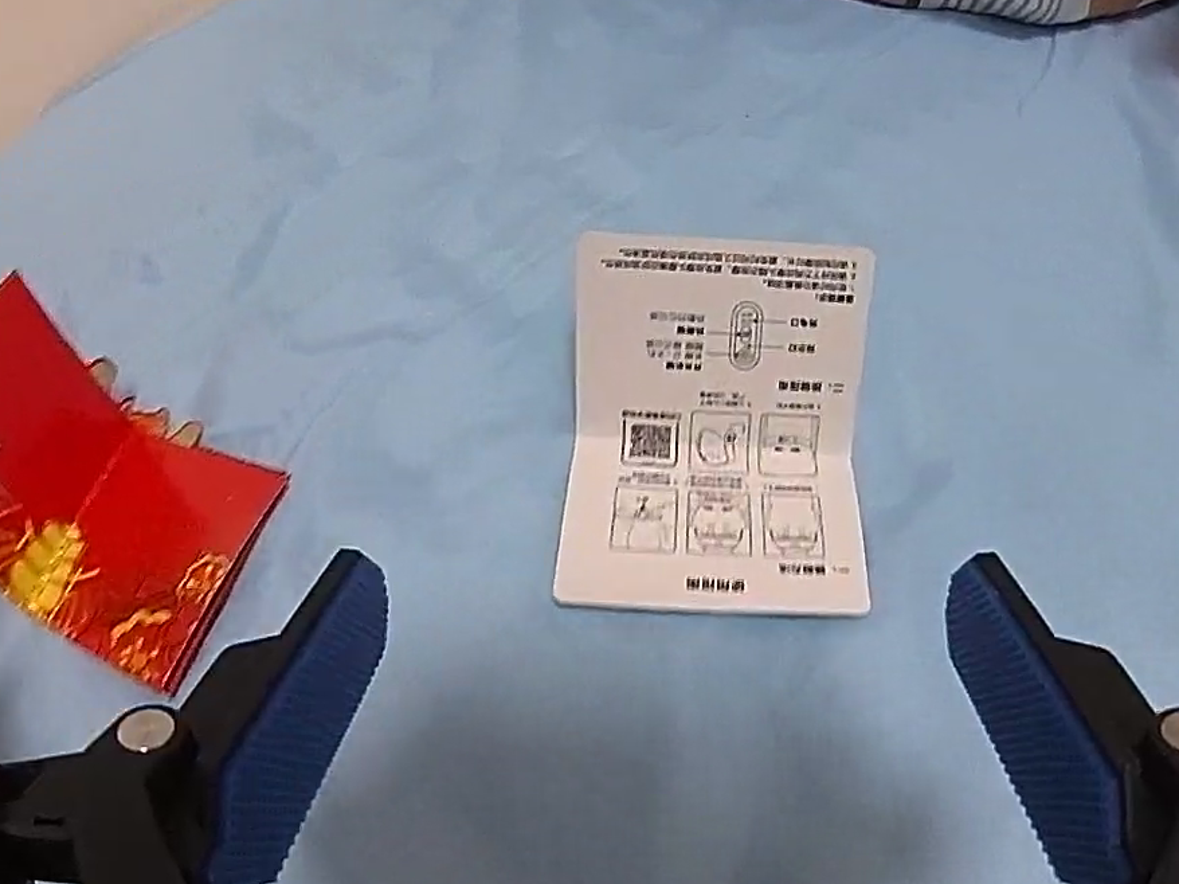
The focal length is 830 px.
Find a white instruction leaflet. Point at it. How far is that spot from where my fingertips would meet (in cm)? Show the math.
Where the fingertips would meet: at (673, 576), depth ≈ 12.9 cm
White instruction leaflet: at (716, 352), depth ≈ 25.1 cm
Forward = object depth - fingertip depth = 25.1 - 12.9 = 12.2 cm
Right of the fingertips ≈ 1.4 cm
Down from the fingertips ≈ -3.5 cm
Distance = sqrt(forward^2 + right^2 + down^2) = sqrt(12.2^2 + 1.4^2 + (-3.5)^2) = 12.8 cm
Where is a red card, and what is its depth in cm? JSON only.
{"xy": [97, 511], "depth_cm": 24.6}
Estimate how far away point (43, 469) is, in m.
0.231
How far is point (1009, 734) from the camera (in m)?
0.087
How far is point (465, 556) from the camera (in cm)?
23.6
